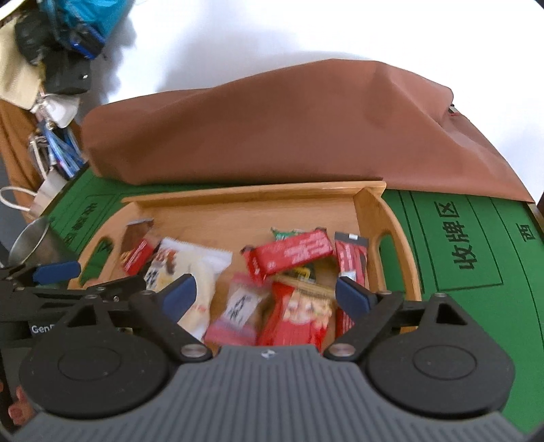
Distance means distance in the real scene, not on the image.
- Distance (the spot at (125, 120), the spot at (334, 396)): 0.539 meters
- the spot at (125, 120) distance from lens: 0.427 meters
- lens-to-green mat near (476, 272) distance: 0.205 meters
